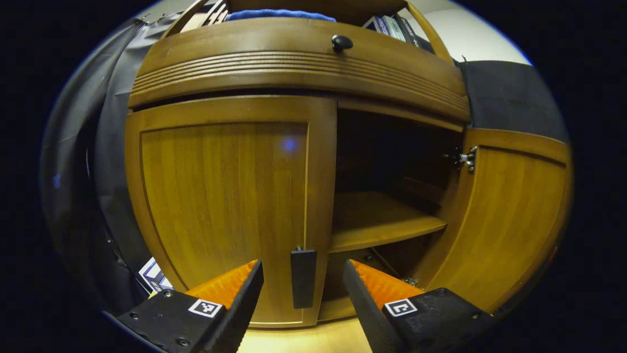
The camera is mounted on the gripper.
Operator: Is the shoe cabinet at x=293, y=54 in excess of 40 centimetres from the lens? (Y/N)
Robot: N
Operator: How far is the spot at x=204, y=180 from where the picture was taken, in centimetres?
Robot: Its depth is about 17.5 centimetres.
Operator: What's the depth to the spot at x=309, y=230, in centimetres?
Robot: Roughly 21.7 centimetres.
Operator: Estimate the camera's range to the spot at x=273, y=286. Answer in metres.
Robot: About 0.234 metres.
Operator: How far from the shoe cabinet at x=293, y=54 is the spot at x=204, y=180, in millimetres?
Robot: Somewhere around 190 millimetres.
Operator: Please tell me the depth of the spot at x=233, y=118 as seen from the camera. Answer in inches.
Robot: Looks like 6.5 inches.
